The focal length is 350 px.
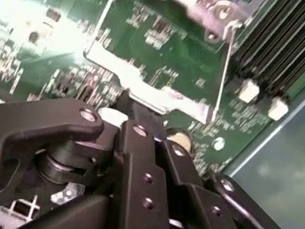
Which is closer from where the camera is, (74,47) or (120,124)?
(120,124)

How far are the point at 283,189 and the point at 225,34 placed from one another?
0.284ft

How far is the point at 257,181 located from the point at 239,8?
9.6 cm

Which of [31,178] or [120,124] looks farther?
[120,124]

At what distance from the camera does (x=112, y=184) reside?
98 millimetres

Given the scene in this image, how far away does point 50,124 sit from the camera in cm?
10.1

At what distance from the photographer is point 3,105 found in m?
0.097

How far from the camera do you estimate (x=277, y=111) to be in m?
0.196

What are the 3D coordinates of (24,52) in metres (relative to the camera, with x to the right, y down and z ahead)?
(-0.071, -0.035, 0.190)

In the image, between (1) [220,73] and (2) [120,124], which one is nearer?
(2) [120,124]

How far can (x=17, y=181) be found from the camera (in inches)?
3.90

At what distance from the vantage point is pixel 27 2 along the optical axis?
177 millimetres

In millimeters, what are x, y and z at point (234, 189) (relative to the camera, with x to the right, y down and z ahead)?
(29, 27, 129)

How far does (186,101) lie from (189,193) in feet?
0.360

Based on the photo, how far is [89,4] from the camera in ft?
0.591

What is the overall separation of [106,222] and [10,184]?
0.108 feet

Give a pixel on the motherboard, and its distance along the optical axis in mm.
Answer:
(164, 39), 192 mm

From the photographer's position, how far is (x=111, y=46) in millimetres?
192
